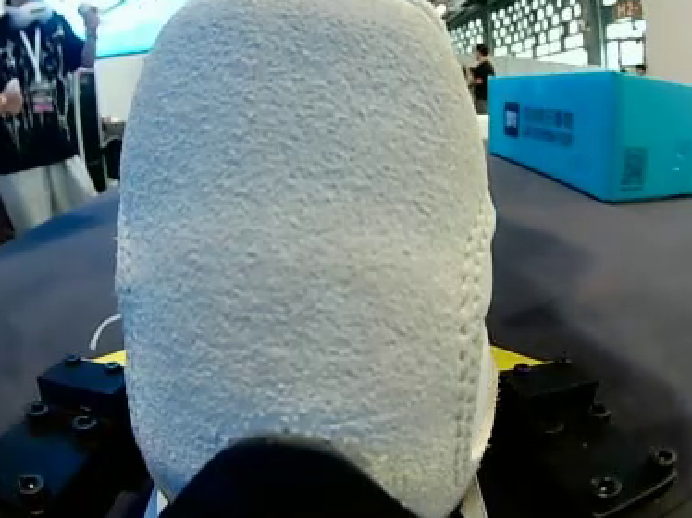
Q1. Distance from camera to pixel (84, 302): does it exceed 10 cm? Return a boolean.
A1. True

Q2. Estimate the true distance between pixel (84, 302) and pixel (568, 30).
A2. 738.4 cm.

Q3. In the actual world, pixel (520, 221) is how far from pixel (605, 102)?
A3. 17.2 cm.

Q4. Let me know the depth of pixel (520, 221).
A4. 32.4 cm.

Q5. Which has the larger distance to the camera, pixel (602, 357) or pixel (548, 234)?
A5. Pixel (548, 234).

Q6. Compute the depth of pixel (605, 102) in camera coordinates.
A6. 32.1 cm.

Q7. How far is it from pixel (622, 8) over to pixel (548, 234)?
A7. 660.3 cm.

